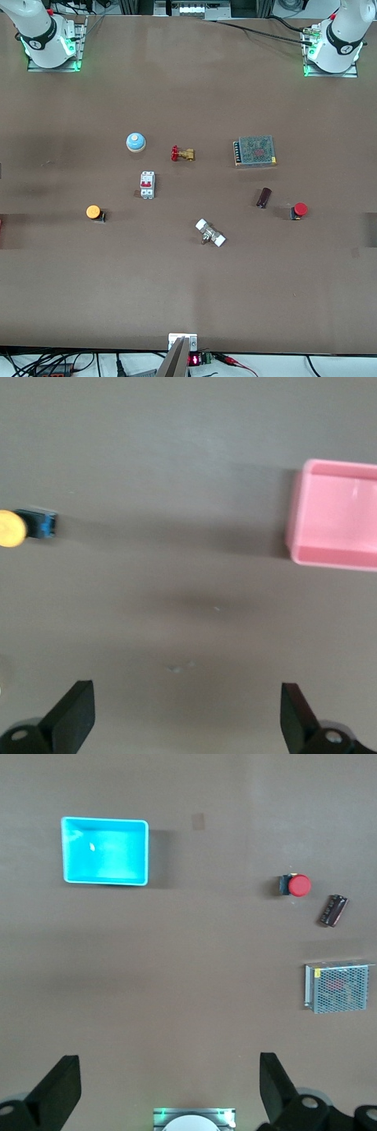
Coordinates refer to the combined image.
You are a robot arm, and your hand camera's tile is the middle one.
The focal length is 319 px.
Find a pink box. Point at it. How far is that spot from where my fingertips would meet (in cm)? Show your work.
Where the fingertips would meet: pixel (190, 691), depth ≈ 16.4 cm
Pink box: pixel (365, 515), depth ≈ 40.1 cm
Ahead = object depth - fingertip depth = 40.1 - 16.4 = 23.7 cm
Right of the fingertips ≈ 20.7 cm
Down from the fingertips ≈ -13.6 cm
Straight-line distance = √(ahead² + right² + down²) = √(23.7² + 20.7² + (-13.6)²) = 34.3 cm
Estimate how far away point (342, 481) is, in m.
0.389
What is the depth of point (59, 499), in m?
0.394
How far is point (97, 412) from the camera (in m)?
0.368
